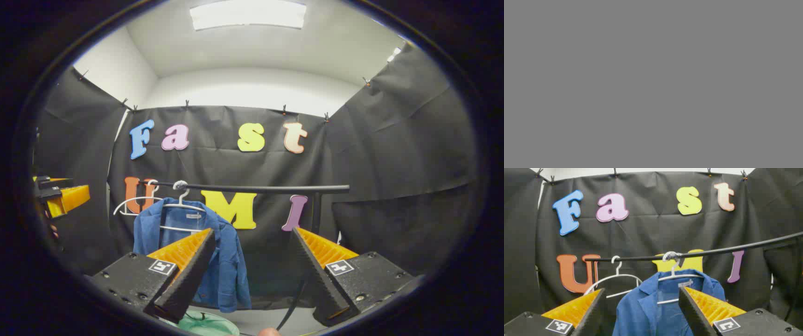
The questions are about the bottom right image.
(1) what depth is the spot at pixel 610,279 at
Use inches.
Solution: 33.7 inches
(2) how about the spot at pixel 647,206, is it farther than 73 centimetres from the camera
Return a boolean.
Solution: true
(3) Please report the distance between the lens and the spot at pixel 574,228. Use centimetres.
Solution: 87.1 centimetres
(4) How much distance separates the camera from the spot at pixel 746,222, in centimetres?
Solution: 84.3 centimetres
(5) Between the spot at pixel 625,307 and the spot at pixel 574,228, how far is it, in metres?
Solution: 0.731 metres
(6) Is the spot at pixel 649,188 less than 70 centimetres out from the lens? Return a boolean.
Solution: false
